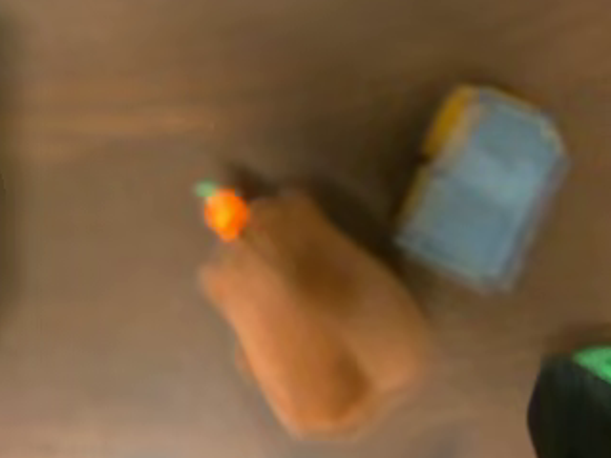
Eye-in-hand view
- Suppose the lens faces north horizontally: is the grey-blue toy car more to the east or west of the image centre?
A) west B) east
- B
- Scanning upward from the bottom edge of the image, which of the brown toy or the grey-blue toy car do you hit last?
A) the grey-blue toy car B) the brown toy
- A
- Should the camera swing right or left to bring the grey-blue toy car toward the centre of the view?
A) left B) right
- B
